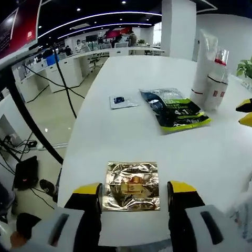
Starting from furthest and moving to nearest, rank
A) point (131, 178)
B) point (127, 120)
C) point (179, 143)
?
1. point (127, 120)
2. point (179, 143)
3. point (131, 178)

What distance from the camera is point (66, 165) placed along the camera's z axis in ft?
0.45

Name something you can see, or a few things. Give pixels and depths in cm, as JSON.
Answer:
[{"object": "white bench", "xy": [117, 137], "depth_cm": 17.1}, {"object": "gold foil sachet", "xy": [131, 185], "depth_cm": 11.5}, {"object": "green-black pouch", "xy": [174, 108], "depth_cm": 21.2}]

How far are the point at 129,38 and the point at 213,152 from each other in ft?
12.64

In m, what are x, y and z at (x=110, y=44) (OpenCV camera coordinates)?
(-0.519, -2.517, 2.746)

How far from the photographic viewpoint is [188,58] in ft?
6.33

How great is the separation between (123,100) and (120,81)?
0.412 feet

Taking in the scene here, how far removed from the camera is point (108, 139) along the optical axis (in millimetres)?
169

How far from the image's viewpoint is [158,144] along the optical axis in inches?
6.16

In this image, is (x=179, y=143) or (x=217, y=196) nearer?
(x=217, y=196)

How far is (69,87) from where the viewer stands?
7.063 ft

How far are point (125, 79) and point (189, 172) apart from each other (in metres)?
0.34

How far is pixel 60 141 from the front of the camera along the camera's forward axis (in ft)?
3.65

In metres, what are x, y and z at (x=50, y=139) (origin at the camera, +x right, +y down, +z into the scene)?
(-0.943, 0.149, 1.146)

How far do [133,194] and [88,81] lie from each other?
270.1 cm

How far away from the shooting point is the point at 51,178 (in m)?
0.79

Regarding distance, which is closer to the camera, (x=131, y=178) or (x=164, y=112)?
(x=131, y=178)

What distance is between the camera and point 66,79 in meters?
2.01
